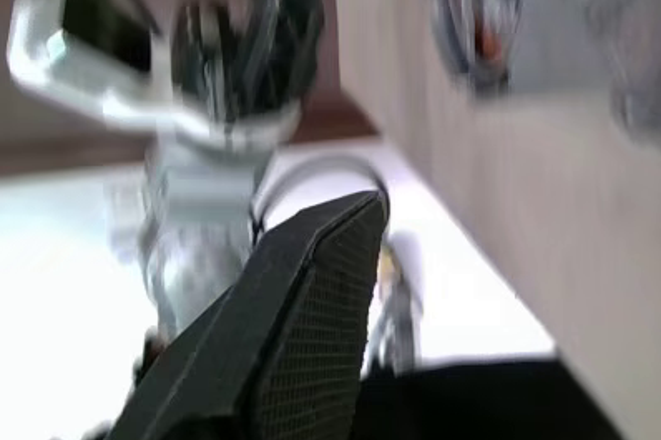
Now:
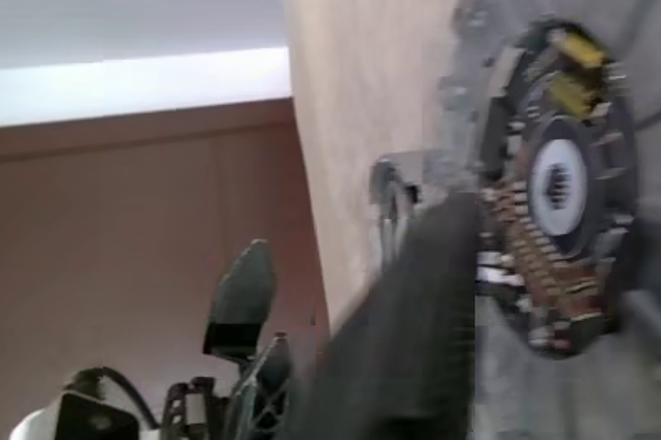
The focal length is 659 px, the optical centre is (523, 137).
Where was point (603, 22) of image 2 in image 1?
out of view
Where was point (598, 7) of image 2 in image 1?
out of view
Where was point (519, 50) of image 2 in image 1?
out of view
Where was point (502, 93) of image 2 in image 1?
out of view
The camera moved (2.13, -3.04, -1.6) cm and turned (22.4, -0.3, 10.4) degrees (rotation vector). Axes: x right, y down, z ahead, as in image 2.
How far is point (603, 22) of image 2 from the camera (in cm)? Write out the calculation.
Same point in image 1: out of view, so can't triangulate
Depth by eye ≈ 9.3 cm
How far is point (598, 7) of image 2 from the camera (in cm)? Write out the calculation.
Same point in image 1: out of view, so can't triangulate
Depth by eye ≈ 9.4 cm
